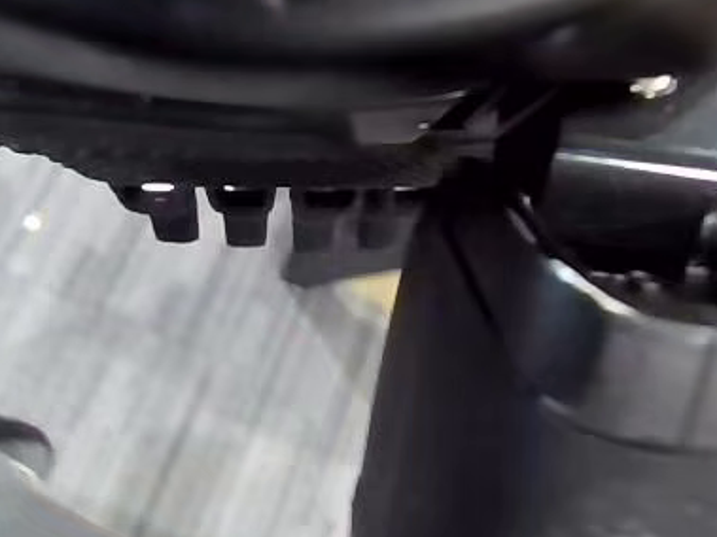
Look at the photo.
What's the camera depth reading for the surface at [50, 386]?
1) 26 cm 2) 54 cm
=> 2
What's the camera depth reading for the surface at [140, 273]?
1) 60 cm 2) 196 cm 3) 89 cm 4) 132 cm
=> 1
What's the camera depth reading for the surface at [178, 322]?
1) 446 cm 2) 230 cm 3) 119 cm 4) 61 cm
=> 4
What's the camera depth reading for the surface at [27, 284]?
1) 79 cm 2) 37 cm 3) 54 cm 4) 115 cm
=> 3
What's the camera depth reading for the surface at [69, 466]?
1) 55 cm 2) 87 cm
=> 1
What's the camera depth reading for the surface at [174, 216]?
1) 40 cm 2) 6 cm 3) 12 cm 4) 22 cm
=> 3
